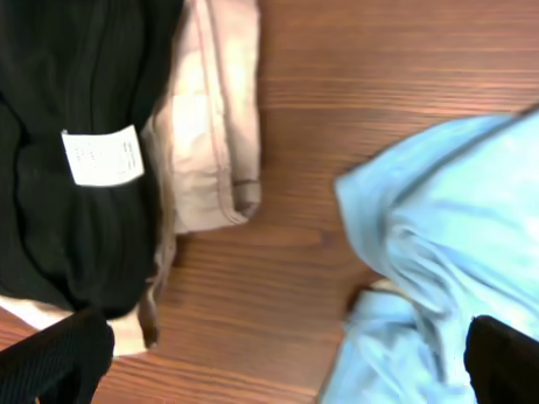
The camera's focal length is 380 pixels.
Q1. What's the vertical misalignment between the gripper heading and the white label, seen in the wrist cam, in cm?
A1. 1.2 up

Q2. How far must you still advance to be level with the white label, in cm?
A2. 9.1

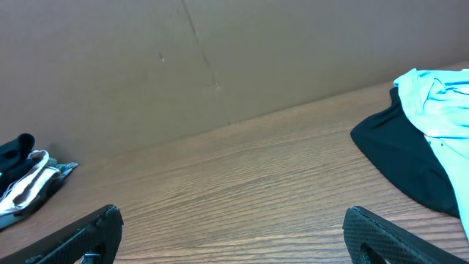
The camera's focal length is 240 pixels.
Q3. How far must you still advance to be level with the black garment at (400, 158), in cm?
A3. 20.8

